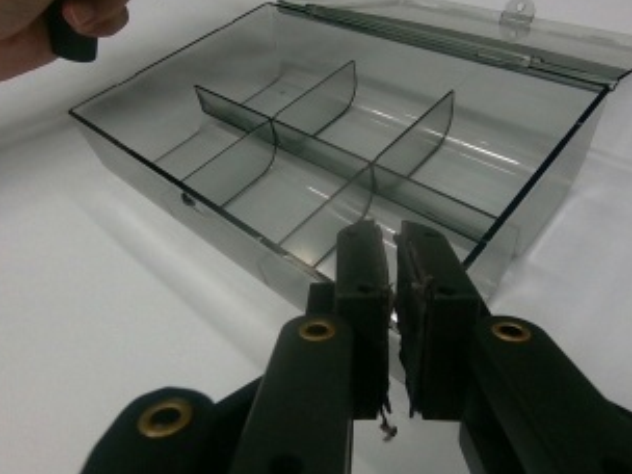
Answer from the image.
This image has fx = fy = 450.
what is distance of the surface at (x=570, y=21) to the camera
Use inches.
10.8 in.
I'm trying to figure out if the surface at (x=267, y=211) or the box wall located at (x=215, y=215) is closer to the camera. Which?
The box wall located at (x=215, y=215).
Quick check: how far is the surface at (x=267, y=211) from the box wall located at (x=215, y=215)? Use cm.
5.8 cm.
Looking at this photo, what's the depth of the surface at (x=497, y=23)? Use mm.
287 mm.
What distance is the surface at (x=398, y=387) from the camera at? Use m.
0.134 m.
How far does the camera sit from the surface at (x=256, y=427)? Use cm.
5.3 cm.
